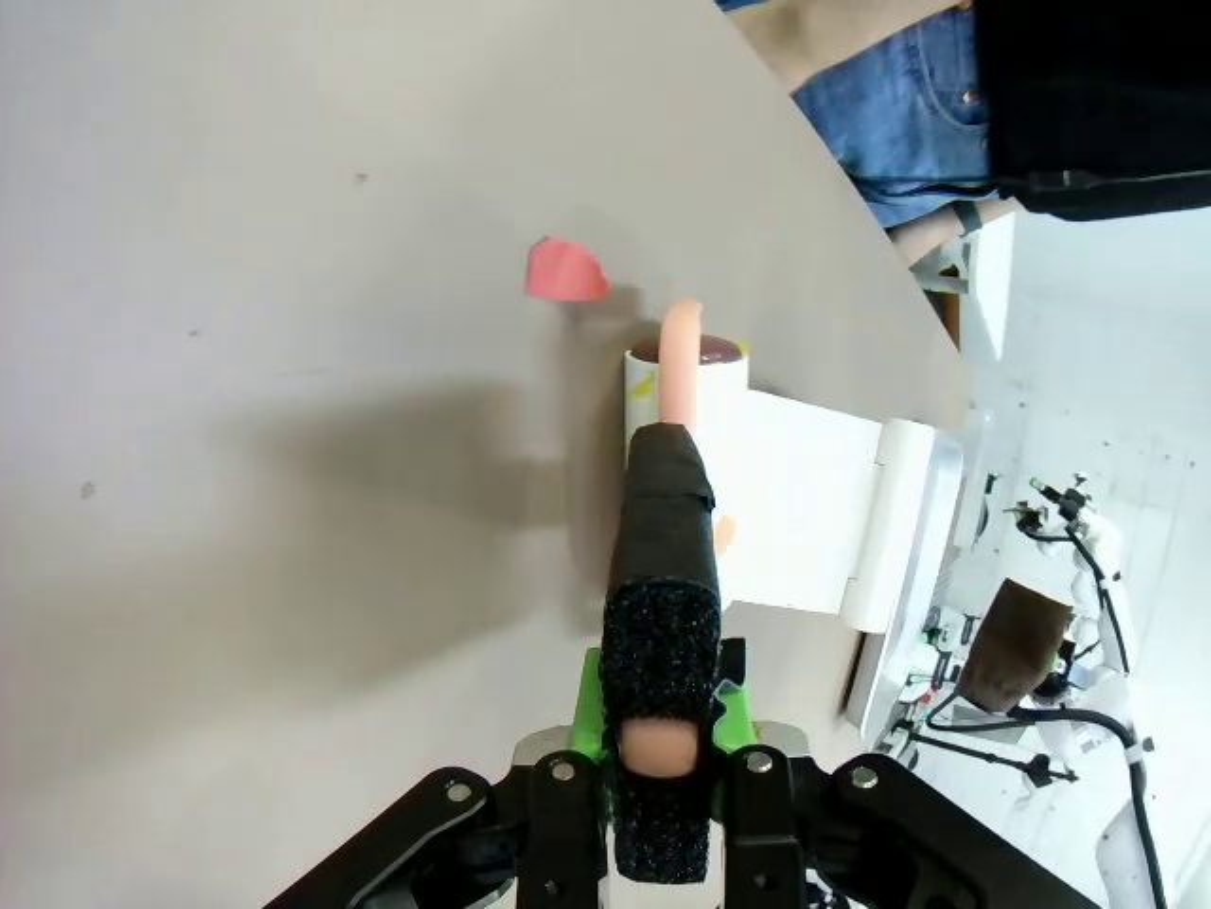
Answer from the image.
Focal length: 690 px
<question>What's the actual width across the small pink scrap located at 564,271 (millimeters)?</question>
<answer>around 20 millimeters</answer>
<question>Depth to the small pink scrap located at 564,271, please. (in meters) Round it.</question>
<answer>around 0.22 meters</answer>
